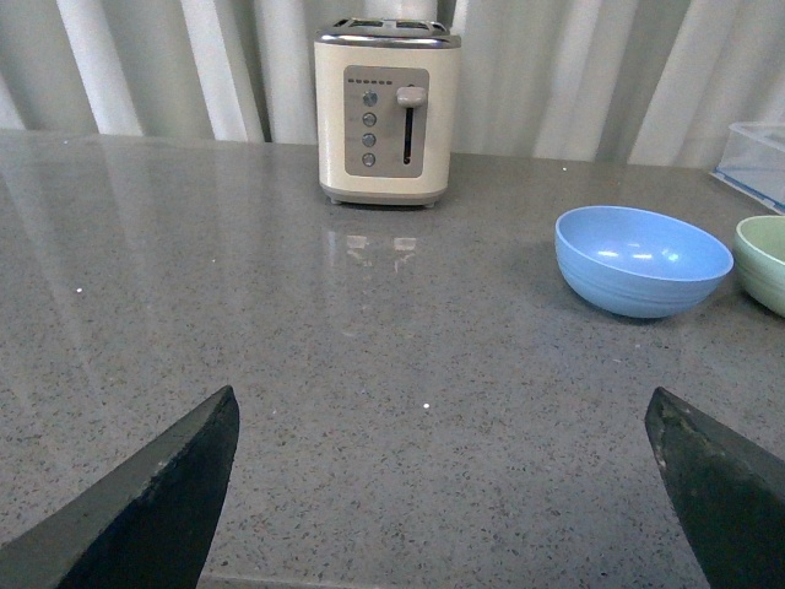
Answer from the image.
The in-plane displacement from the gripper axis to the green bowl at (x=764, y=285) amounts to 30 cm to the right and 12 cm down.
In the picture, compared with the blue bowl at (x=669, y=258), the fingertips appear lower.
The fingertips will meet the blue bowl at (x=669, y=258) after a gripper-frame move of 24 cm to the right, 12 cm down and 32 cm forward.
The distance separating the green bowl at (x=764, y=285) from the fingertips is 42 cm.
